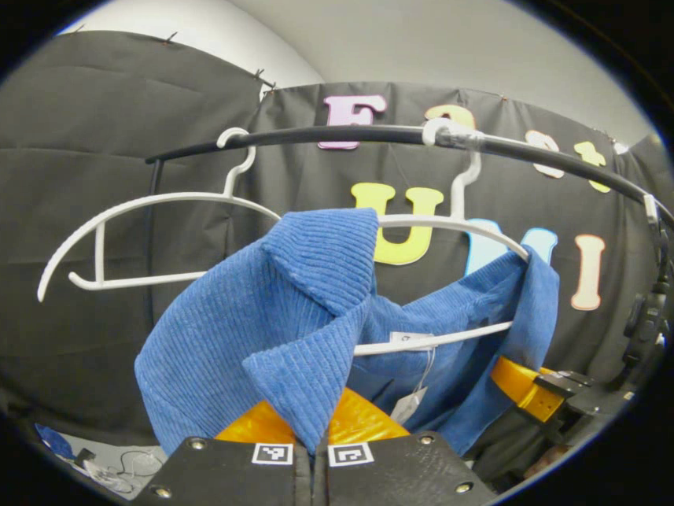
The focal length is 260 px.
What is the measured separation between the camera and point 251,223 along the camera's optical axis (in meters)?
1.050

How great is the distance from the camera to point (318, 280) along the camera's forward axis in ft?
0.402

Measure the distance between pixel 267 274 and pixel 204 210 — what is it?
101.0cm

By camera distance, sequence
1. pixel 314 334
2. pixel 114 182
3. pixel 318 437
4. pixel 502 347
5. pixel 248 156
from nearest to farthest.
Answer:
1. pixel 318 437
2. pixel 314 334
3. pixel 502 347
4. pixel 248 156
5. pixel 114 182

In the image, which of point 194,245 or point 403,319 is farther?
point 194,245

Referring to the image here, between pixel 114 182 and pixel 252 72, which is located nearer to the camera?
pixel 114 182

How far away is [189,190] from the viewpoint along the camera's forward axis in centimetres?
89.4

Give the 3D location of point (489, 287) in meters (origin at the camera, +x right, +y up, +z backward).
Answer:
(0.173, -0.043, -0.244)

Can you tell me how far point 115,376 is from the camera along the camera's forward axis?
566 millimetres

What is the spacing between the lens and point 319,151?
3.450 feet

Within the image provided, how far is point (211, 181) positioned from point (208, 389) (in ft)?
3.566

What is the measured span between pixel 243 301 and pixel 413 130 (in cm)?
21.3

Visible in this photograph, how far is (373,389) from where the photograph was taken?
0.691 ft

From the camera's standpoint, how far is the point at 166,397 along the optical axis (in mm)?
113

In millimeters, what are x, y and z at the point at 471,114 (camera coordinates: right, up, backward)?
(658, 729, -885)

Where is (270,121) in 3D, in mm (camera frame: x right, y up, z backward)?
(-329, 793, -1128)

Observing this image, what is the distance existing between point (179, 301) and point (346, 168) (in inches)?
39.52

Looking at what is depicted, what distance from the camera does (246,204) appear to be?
1.049ft

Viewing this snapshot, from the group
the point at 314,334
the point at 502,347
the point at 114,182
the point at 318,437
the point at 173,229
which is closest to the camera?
the point at 318,437

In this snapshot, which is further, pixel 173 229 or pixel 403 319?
pixel 173 229

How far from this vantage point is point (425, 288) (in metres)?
0.859

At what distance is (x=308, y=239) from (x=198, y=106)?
1242mm

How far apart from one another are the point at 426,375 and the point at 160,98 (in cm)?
133.3
